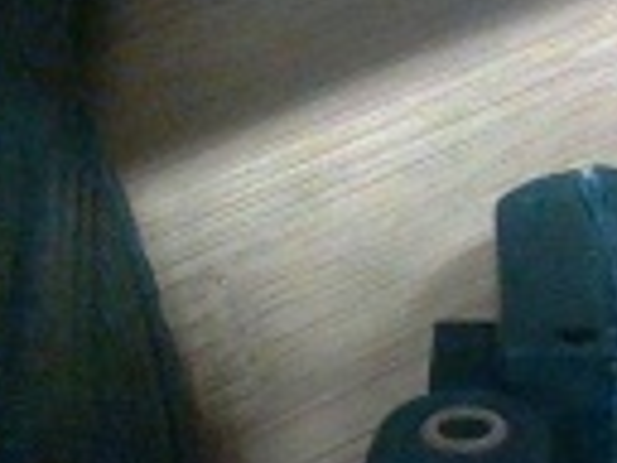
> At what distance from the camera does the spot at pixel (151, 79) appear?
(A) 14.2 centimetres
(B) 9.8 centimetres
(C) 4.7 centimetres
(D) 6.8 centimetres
A
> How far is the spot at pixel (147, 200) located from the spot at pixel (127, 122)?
1.3 centimetres
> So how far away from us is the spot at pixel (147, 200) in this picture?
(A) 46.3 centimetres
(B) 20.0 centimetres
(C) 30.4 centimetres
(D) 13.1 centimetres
D
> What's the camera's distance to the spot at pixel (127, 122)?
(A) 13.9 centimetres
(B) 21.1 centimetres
A
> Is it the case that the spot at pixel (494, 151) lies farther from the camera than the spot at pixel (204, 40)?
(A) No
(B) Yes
A
